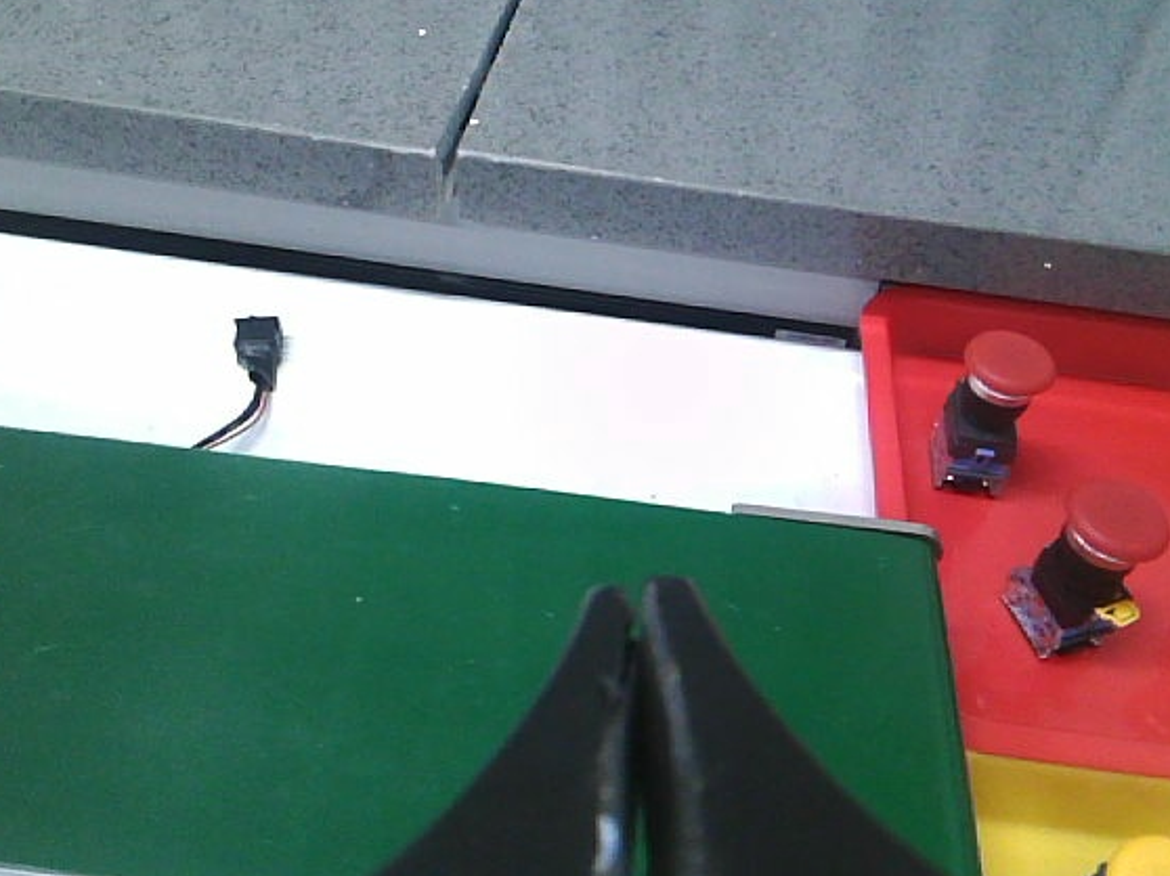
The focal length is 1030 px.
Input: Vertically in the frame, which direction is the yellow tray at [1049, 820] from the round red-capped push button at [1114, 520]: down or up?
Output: down
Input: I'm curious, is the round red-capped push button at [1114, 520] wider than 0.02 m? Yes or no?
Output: Yes.
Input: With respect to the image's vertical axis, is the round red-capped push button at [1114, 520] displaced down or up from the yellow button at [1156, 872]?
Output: up
